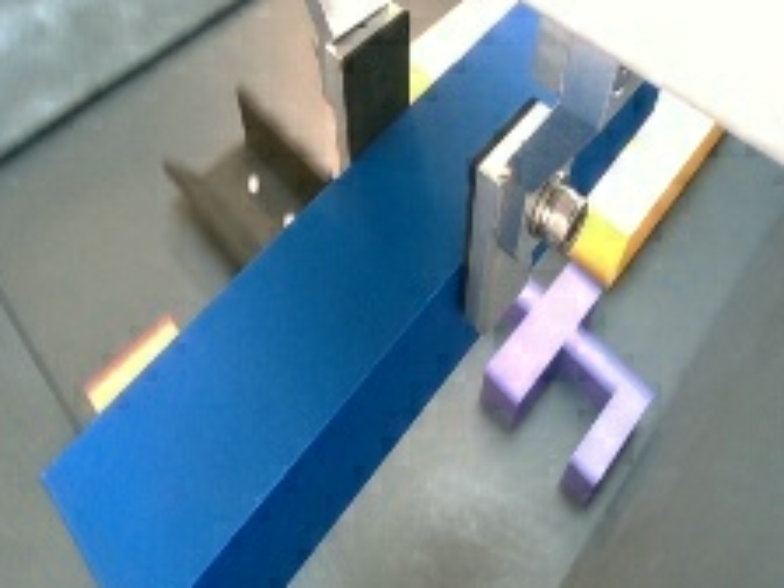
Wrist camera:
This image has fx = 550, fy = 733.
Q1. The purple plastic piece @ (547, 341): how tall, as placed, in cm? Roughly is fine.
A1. I'd say 3cm.

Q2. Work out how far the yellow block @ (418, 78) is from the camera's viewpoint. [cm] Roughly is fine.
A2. It's about 49cm away.

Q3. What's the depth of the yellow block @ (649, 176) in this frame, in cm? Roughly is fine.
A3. Somewhere near 43cm.

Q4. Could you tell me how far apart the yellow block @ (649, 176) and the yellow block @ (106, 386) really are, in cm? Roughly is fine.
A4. They're about 42cm apart.

